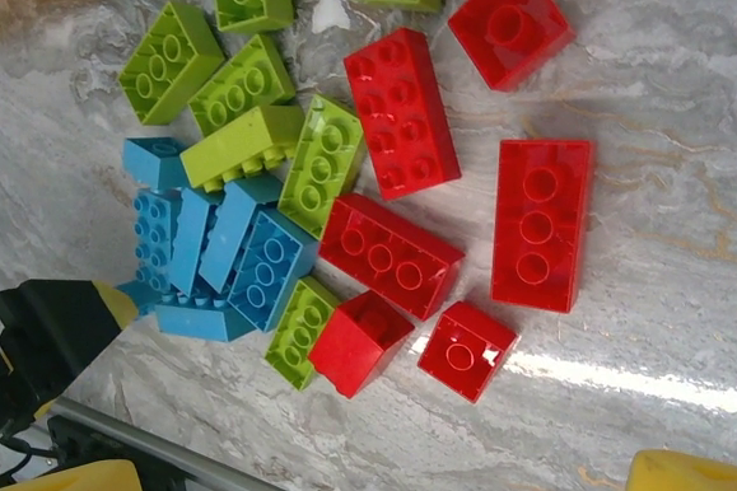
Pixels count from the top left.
### width of the lime brick @ <177, 57>? I need it in inches.
about 1.5 inches

### The blue lego @ <281, 252>: how wide? I need it in inches.
about 1.3 inches

### Between the on-edge blue brick @ <200, 204> and the blue lego @ <281, 252>, how far is it? I need it in inches.
about 2.0 inches

